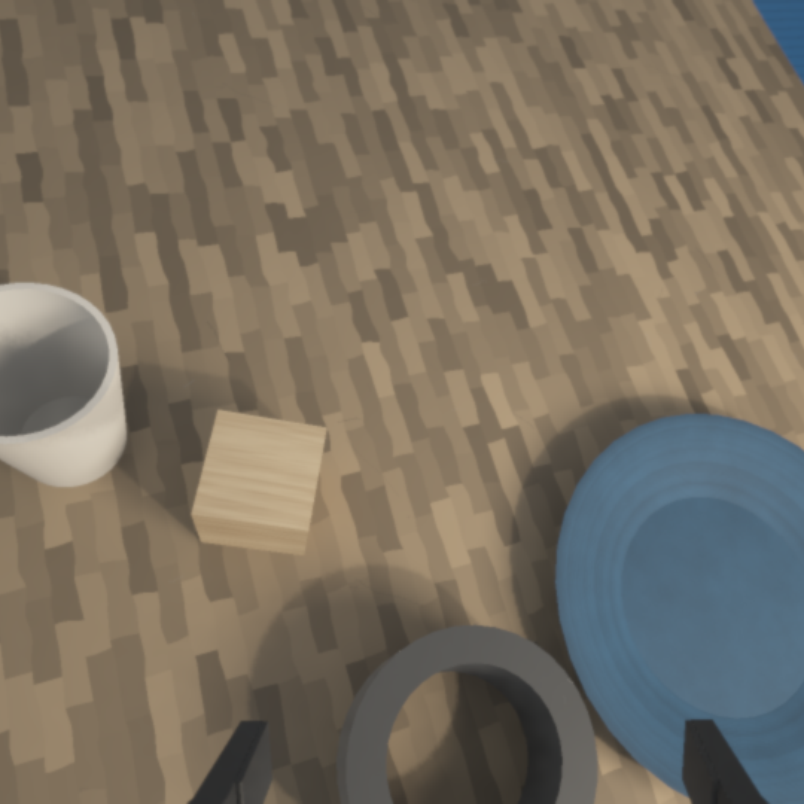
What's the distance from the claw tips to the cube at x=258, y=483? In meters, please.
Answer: 0.193 m, roughly.
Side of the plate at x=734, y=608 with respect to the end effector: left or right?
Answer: Easy: right.
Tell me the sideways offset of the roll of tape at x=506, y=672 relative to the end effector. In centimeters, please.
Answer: That's 1.4 cm to the right.
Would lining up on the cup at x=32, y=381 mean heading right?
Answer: No.
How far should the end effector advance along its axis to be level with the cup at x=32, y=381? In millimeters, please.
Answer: Estimated 195 mm.
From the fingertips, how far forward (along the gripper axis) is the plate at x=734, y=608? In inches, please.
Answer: Estimated 9.1 in.
